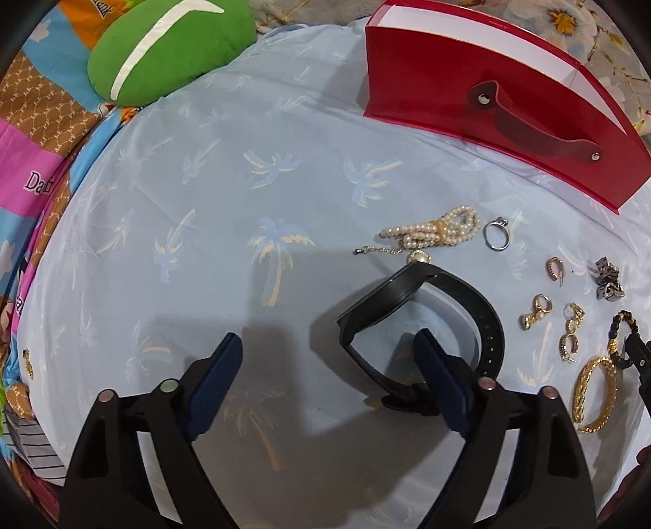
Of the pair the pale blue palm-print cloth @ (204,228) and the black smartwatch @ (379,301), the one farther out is the pale blue palm-print cloth.
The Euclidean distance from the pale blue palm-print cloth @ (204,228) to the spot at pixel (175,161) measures 11.1 cm.
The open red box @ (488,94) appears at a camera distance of 12.6 cm.
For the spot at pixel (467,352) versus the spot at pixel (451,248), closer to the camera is the spot at pixel (467,352).
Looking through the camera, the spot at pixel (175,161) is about 20.7 cm away.
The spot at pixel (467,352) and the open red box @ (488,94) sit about 18.2 cm from each other.
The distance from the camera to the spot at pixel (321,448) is 10.2 cm.
